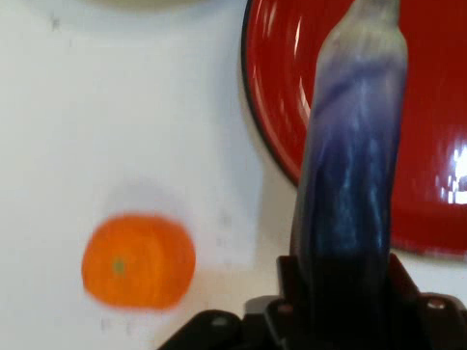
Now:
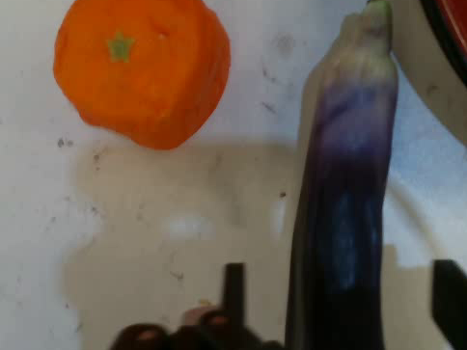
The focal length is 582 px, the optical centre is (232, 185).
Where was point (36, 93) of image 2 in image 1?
[79, 298]
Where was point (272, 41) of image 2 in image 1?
[217, 221]
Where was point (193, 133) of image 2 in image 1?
[184, 295]
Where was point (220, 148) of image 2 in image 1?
[204, 299]
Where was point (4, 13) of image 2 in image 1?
[48, 253]
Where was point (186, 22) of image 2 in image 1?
[152, 240]
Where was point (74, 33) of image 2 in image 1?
[90, 264]
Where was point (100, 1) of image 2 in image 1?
[100, 242]
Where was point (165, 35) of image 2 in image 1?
[142, 251]
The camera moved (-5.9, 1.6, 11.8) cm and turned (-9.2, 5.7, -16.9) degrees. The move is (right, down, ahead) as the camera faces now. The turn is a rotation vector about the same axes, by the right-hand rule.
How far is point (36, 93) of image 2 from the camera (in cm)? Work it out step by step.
Same point in image 1: (79, 298)
Lens distortion: small
Without the rotation = (79, 298) rotated by (9.2, -5.7, 16.9) degrees = (5, 148)
Disparity in y = 148 - 93 = 55 px
Pixels from centre = 148 - 185 = -37 px
Depth = (focal length * move down - pixels from centre * move ahead) / disparity = (582 * 1.6 - (-37) * 11.8) / 55 = (931.2 - (-436.6)) / 55 = 1367.8 / 55 = 24.9 cm
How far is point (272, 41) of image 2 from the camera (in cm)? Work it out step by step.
Same point in image 1: (217, 221)
Lens distortion: small
Without the rotation = (217, 221) rotated by (9.2, -5.7, 16.9) degrees = (163, 114)
Disparity in x = 163 - 272 = -109 px
Pixels from centre = 163 - 232 = -69 px
Depth = (focal length * move right - pixels from centre * move ahead) / disparity = (582 * (-5.9) - (-69) * 11.8) / (-109) = (-3433.8 - (-814.2)) / (-109) = -2619.6 / (-109) = 24.0 cm
